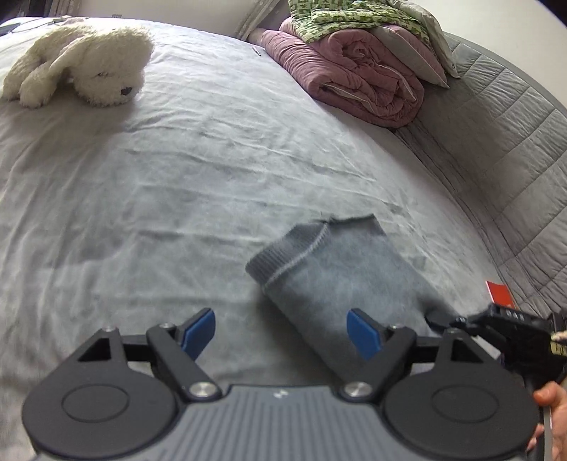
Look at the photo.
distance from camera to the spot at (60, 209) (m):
0.171
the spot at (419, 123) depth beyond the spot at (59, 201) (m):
0.724
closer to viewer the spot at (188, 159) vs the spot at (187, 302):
spot at (187, 302)
